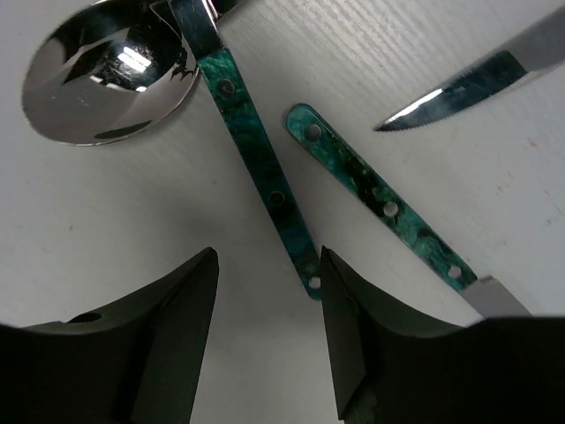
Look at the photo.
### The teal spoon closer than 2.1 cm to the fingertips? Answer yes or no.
no

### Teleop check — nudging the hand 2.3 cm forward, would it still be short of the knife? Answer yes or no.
yes

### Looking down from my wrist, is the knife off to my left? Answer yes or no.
no

